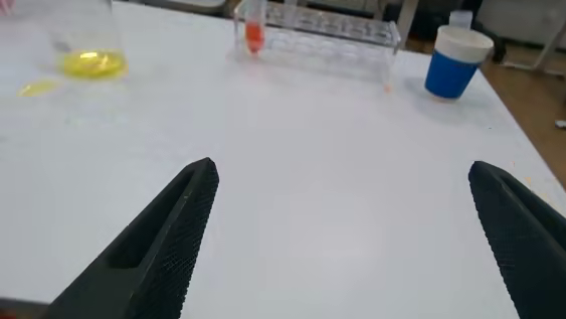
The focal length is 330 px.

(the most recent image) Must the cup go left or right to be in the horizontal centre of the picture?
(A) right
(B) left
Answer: (B) left
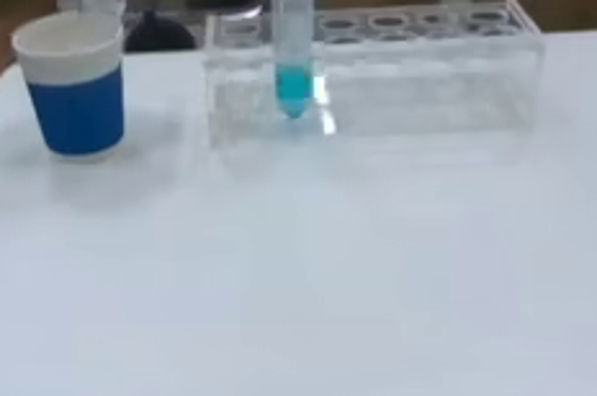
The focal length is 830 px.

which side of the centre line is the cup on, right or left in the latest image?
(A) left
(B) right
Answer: (A) left
